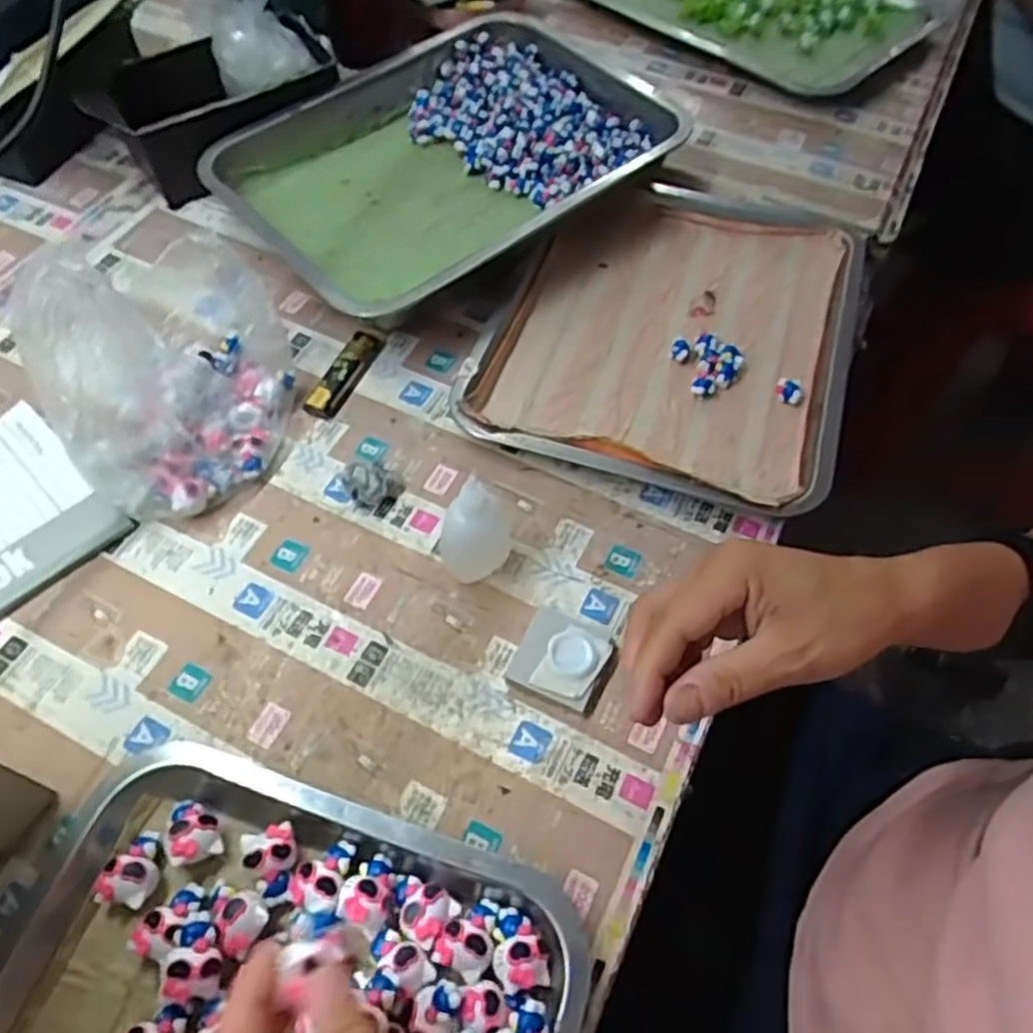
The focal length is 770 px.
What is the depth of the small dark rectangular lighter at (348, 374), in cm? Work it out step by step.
Edges: (373, 333), (313, 416)
Actual size ≈ 7.7 cm
Size in pixels = √((373 − 313)² + (416 − 333)²) = 102 px
Depth = focal length × actual size / size in pixels = 770 × 7.7 / 102 = 58.1 cm
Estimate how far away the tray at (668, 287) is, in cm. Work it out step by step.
Edges: (457, 378), (835, 466)
Actual size ≈ 30.1 cm
Size in pixels = √((835 − 457)² + (466 − 378)²) = 388 px
Depth = focal length × actual size / size in pixels = 770 × 30.1 / 388 = 59.7 cm
